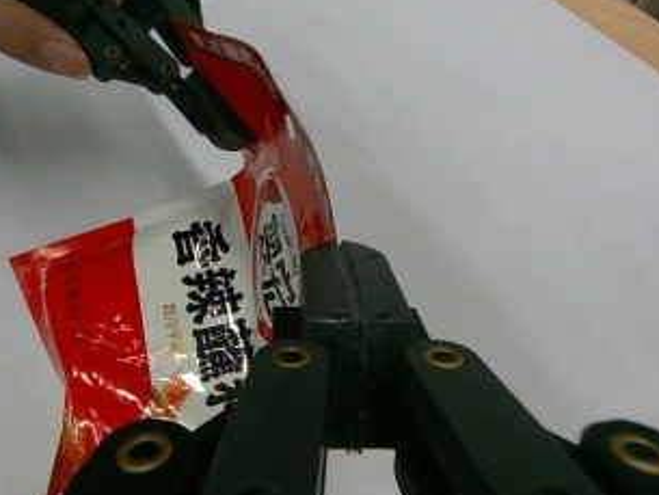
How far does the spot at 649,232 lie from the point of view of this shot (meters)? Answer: 0.280
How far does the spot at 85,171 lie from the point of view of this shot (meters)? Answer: 0.271
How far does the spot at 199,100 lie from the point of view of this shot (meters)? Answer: 0.205
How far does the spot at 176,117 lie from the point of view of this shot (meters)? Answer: 0.298
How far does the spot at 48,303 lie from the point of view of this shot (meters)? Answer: 0.206
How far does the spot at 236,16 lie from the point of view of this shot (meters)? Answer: 0.355
